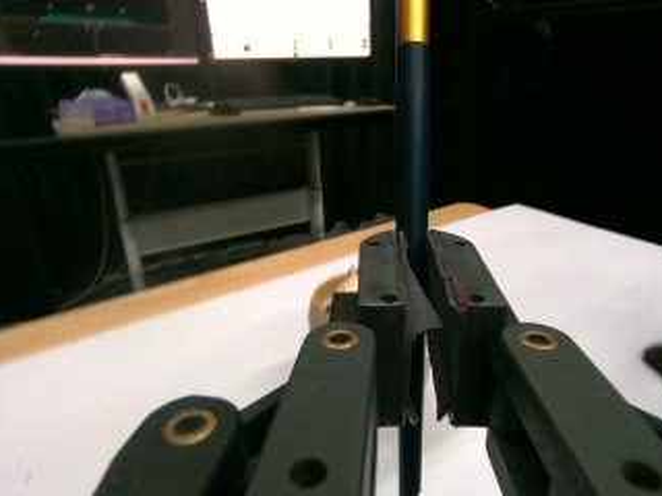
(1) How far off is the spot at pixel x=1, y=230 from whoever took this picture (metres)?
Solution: 1.434 metres
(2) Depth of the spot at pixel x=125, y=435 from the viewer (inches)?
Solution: 11.4 inches
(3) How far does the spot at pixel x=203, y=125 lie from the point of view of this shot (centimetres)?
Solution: 113.1 centimetres
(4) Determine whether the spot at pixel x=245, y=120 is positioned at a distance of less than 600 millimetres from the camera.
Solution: Nope
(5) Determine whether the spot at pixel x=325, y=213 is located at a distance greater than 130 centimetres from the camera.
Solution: Yep
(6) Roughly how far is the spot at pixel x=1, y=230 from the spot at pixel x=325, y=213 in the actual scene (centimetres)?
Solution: 132.2 centimetres
